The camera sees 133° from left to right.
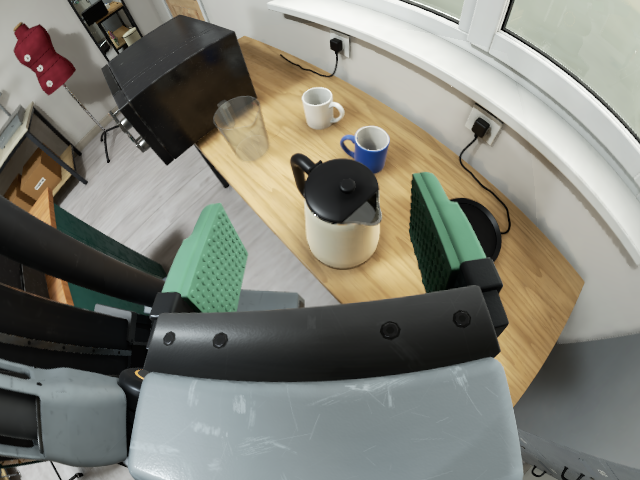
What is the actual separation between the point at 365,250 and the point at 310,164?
0.618 ft

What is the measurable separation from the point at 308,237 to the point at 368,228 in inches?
5.65

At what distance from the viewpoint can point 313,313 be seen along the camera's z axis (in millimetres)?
67

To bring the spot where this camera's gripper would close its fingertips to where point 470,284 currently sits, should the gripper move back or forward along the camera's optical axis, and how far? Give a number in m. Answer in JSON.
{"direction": "back", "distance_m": 0.061}

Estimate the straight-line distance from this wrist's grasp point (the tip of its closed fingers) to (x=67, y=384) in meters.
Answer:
0.257

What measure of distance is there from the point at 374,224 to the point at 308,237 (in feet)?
0.569

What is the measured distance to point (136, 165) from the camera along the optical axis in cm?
184.2

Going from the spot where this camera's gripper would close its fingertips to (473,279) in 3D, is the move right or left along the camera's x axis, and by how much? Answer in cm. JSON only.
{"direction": "right", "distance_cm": 4.4}

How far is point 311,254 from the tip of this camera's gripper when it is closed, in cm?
47.2

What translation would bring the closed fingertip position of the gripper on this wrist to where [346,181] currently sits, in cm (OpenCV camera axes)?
(3.9, -7.5, 26.6)

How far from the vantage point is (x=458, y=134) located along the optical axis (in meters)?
0.651

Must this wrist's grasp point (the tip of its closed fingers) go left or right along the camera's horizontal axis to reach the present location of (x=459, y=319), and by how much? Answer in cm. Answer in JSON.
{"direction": "right", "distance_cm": 3.3}

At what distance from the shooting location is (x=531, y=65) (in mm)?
383

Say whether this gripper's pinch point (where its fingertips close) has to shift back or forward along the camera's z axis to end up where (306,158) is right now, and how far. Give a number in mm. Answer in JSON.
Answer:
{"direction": "forward", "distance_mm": 331}

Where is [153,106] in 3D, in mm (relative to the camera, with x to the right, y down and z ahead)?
(-422, -338, 555)

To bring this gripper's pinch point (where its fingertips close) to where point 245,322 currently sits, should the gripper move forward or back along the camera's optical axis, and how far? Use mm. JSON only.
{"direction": "back", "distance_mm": 62}

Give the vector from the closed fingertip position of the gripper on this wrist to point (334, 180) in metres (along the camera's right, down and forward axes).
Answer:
(0.023, -0.082, 0.290)

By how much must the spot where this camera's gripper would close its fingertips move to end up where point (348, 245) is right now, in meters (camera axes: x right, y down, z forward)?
(0.049, 0.020, 0.340)

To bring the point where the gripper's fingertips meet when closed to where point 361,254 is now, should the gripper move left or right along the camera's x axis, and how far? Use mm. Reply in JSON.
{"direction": "right", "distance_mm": 79}

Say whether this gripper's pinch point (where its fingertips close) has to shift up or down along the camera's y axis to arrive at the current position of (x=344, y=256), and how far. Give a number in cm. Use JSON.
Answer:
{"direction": "down", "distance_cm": 4.1}
